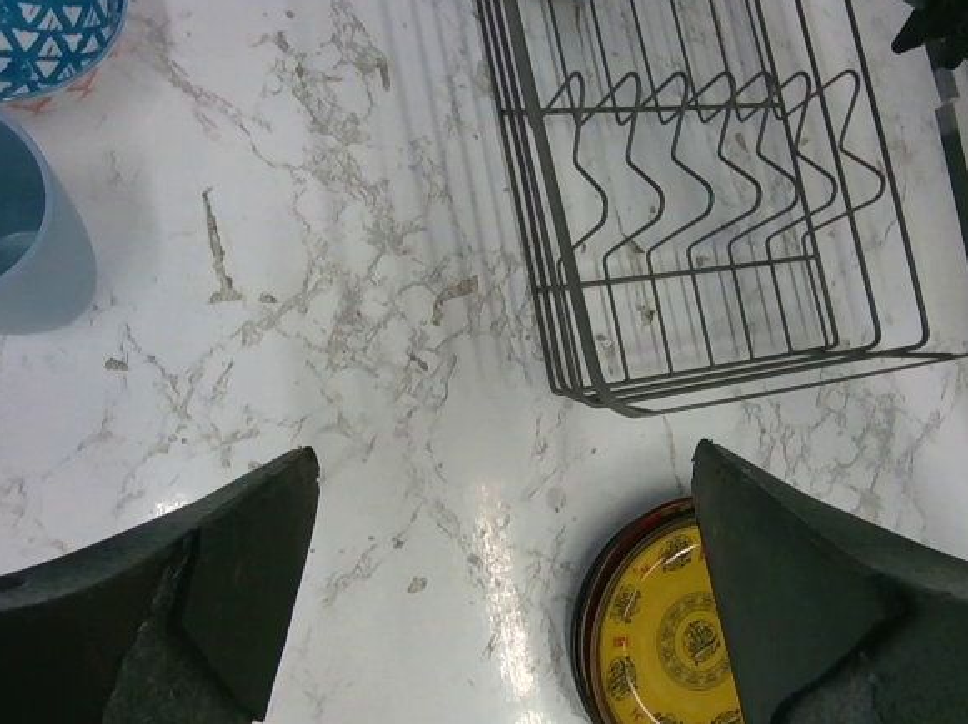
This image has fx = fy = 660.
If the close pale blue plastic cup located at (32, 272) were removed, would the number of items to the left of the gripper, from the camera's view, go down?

Yes

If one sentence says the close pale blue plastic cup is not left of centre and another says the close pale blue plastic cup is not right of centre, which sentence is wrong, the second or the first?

The first

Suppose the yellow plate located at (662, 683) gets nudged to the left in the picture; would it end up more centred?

Yes

